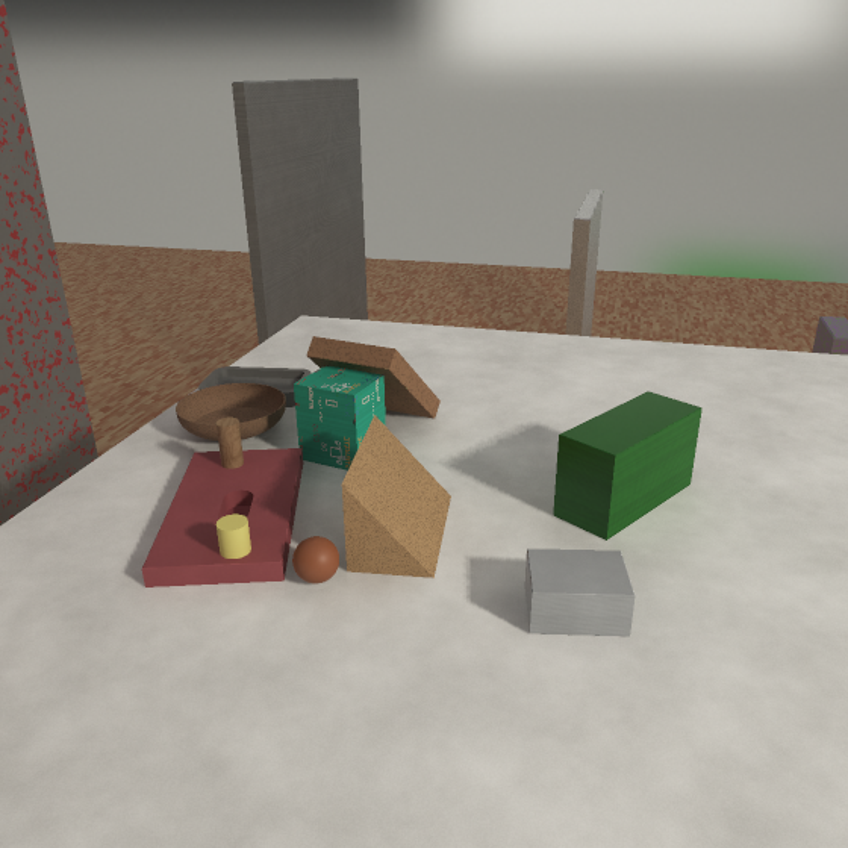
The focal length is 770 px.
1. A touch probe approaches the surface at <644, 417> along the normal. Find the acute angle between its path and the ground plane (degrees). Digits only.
90
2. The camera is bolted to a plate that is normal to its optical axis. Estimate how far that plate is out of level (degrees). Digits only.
65
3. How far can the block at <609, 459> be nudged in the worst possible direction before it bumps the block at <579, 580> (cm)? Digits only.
5.2
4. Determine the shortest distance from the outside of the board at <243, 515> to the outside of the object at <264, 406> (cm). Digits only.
2.5
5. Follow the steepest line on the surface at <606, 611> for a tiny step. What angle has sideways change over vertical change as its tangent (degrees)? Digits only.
0
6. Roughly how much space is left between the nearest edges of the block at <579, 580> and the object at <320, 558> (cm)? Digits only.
11.1
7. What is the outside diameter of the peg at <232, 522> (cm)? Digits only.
1.9
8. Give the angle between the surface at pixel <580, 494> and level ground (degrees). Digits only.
90
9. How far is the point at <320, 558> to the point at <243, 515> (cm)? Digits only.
5.9
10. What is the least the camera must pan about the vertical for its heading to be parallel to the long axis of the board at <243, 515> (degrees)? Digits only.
4
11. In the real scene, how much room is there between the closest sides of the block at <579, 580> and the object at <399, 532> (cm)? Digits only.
5.5
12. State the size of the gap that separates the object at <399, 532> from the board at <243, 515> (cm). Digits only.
3.8
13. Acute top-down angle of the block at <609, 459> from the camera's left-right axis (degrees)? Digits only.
43
